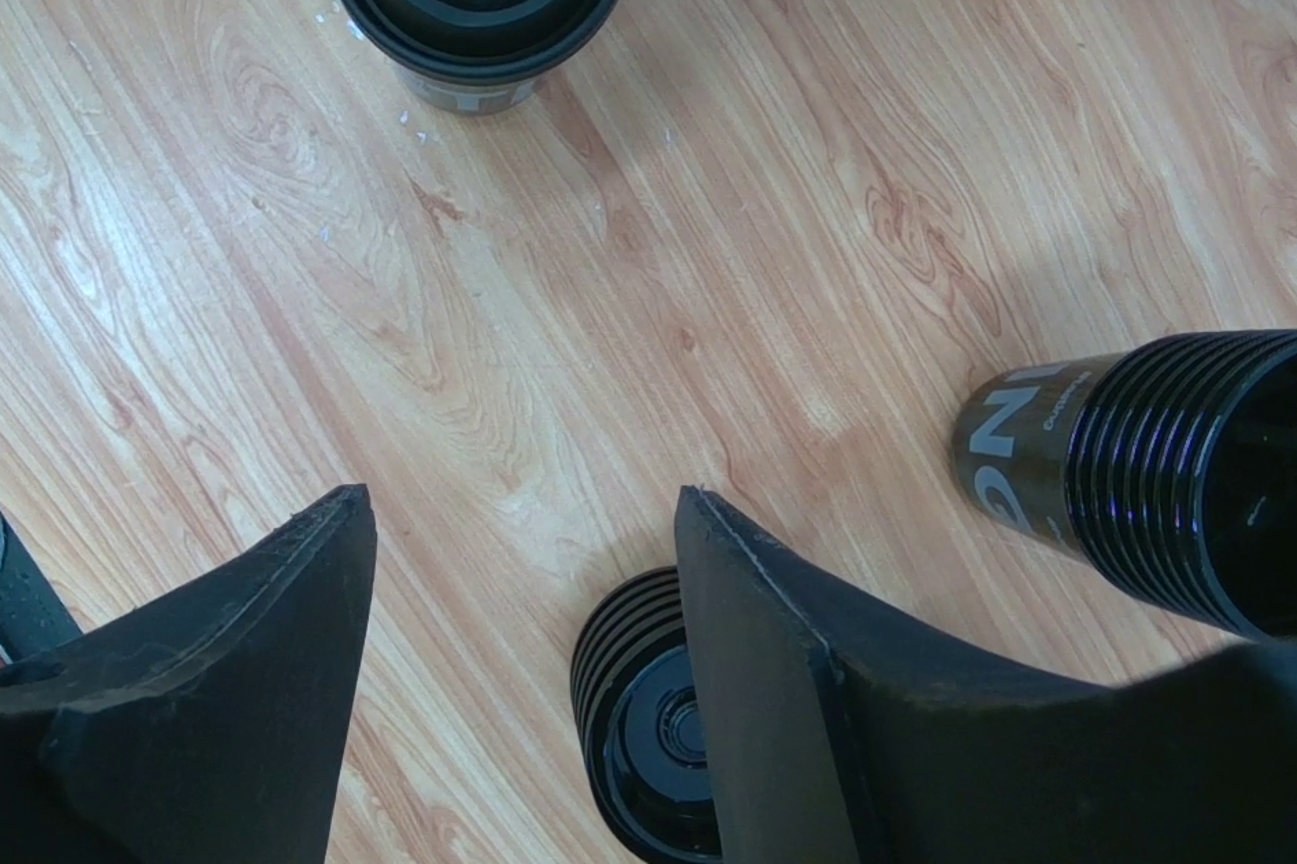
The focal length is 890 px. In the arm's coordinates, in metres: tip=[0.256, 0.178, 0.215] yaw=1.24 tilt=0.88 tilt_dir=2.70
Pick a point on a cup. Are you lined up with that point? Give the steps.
Cup: at (1200, 460)
Spot straight below the gripper: (461, 442)
Error right in the image: about 0.186 m
Error up in the image: about 0.000 m
Image right, in the arm's axes = (cos(yaw), sin(yaw)) = (cos(1.24), sin(1.24)) = (0.325, 0.946)
Image up, in the arm's axes = (-sin(yaw), cos(yaw)) = (-0.946, 0.325)
Move = error right * image right + error up * image up = 0.186 * (0.325, 0.946) + 0.000 * (-0.946, 0.325) = (0.060, 0.176) m
Target = tip + move = (0.256, 0.178) + (0.060, 0.176) = (0.316, 0.354) m
Distance to move = sqrt(0.060^2 + 0.176^2) = 0.186 m
Lined up (within 0.02 m)? 0.186 >= 0.02, so no
